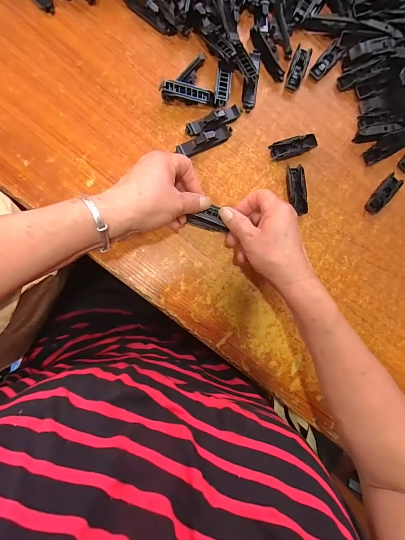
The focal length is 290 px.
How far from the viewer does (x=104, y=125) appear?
0.371m

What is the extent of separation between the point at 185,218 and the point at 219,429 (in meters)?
0.228

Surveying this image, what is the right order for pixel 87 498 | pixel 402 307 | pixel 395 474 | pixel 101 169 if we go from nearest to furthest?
pixel 87 498 → pixel 395 474 → pixel 101 169 → pixel 402 307

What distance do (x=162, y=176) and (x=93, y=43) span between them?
0.238 meters

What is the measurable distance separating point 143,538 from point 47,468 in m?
0.064

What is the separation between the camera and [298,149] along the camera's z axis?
39.5 centimetres

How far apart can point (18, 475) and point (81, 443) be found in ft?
0.112

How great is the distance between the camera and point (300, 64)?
40.3 centimetres

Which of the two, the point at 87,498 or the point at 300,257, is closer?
the point at 87,498

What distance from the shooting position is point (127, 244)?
0.367 meters

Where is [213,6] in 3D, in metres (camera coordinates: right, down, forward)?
(0.014, -0.343, 0.380)

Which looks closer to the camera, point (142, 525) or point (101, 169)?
point (142, 525)

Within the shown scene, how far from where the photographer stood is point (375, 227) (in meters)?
0.414

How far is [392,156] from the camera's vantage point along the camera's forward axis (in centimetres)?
42.3

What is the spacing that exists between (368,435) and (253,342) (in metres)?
0.151

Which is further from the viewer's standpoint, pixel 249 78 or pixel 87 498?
pixel 249 78

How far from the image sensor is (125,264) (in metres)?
0.365

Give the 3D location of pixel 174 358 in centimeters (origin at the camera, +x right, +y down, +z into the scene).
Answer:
(-3.5, 11.0, 36.1)

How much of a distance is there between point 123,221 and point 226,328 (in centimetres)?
19.5

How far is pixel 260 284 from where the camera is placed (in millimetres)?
387

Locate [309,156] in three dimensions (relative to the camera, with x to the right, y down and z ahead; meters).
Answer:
(0.150, -0.158, 0.408)

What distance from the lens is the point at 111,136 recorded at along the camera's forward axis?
372mm

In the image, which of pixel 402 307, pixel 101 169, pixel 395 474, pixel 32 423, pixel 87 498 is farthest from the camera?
pixel 402 307
